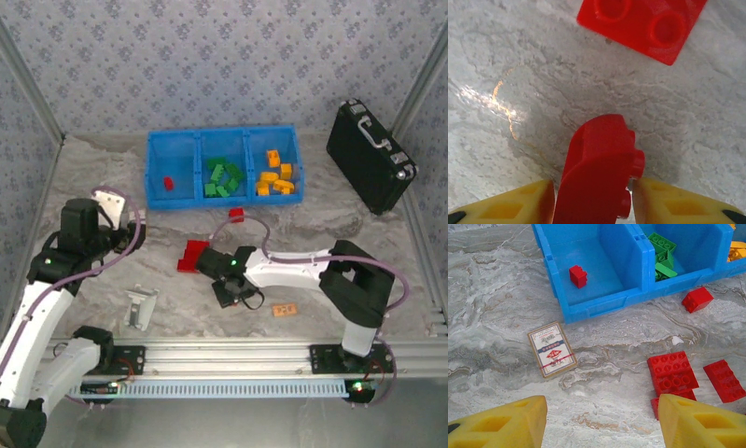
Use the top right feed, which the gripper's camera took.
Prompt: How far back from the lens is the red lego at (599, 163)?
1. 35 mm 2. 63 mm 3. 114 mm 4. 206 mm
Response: 2

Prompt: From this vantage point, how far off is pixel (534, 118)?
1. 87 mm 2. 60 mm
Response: 1

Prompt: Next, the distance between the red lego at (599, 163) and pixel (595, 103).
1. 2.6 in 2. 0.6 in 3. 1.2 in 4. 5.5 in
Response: 3

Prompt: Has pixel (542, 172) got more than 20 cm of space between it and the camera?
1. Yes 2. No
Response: 2

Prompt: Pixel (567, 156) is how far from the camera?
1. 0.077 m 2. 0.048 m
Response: 1

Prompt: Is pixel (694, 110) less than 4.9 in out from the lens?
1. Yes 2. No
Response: 1

